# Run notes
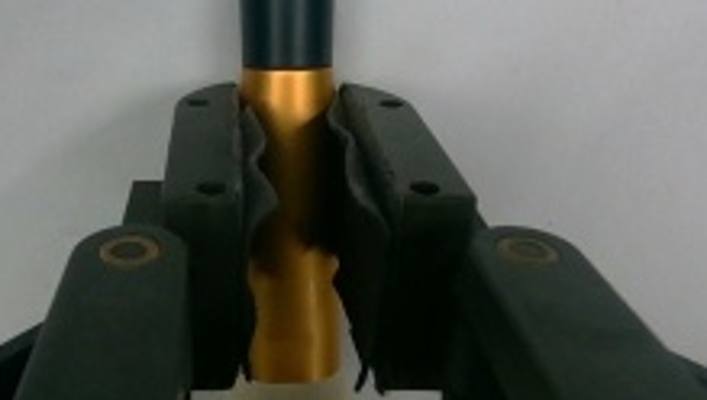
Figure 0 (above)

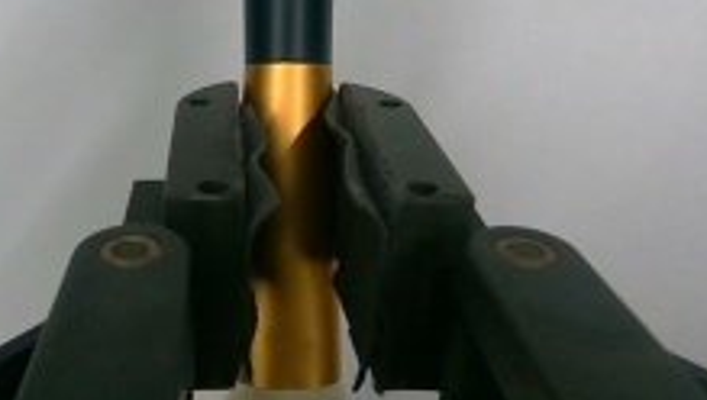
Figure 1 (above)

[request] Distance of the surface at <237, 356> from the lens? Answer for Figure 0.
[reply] 8.2 cm
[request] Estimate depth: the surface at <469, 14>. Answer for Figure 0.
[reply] 10.6 cm
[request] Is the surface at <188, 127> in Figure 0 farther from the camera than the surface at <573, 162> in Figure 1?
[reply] no
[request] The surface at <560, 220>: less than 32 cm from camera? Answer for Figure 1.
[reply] yes
